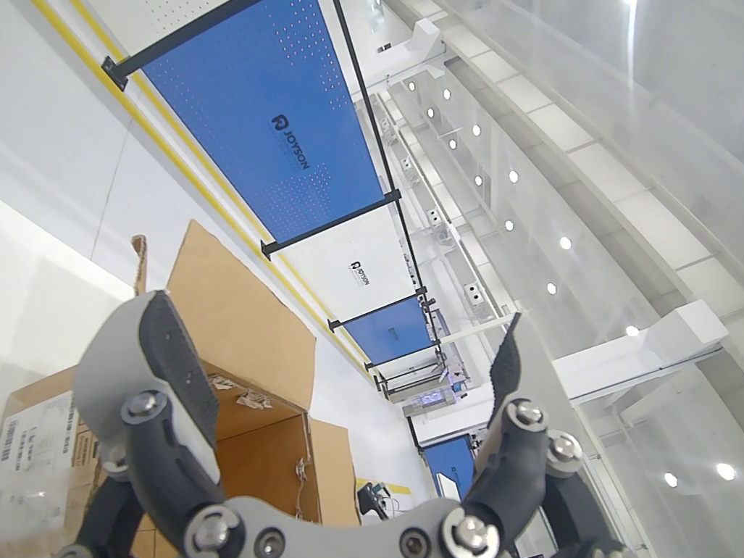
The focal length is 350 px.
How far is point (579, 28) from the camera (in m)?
5.90
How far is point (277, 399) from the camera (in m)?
0.44
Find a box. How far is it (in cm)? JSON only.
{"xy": [279, 456], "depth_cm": 50.4}
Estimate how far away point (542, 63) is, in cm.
658.5
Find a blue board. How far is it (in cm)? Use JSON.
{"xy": [257, 87], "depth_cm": 184.5}
